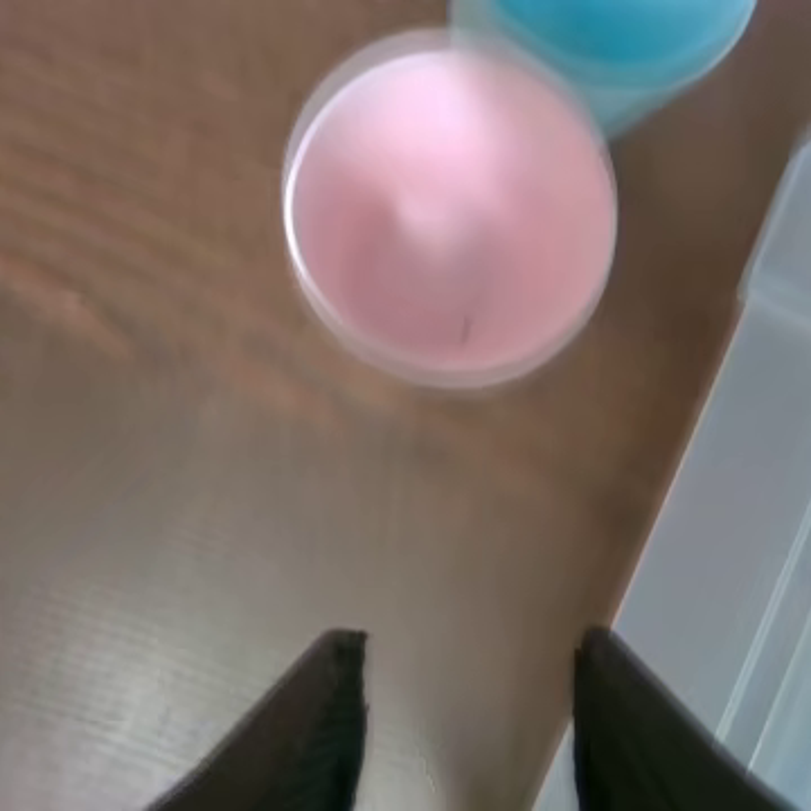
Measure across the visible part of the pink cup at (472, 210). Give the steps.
Physical size: about 7.4 cm
Opposite edges: (284, 210), (613, 210)
Size in the image = 613 - 284 = 329 px
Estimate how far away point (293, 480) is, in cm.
23.9
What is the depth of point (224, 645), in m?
0.234
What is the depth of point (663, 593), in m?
0.255
